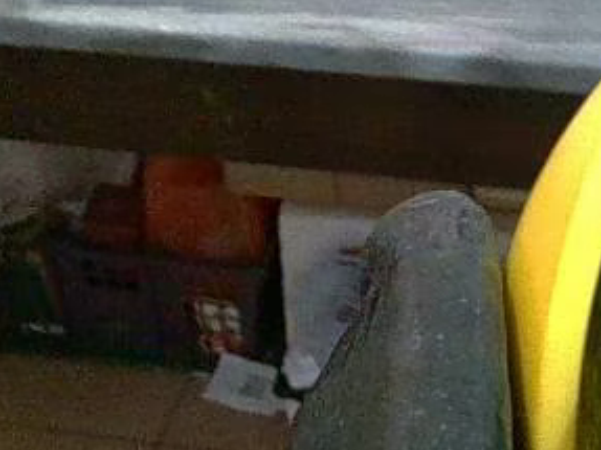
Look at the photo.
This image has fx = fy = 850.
Compute the depth of the surface at <451, 315> in camera coordinates. (in cm)
Answer:
7
Depth reading at the surface at <172, 197> in cm?
Answer:
112
Tell me the distance from the viewpoint to the surface at <61, 227>. (in cm)
Answer:
121
Depth of the surface at <80, 248> from the viewer in cm?
Answer:
119
how far away is the surface at <172, 197> from the surface at <271, 352>
(in cm)
Answer:
26
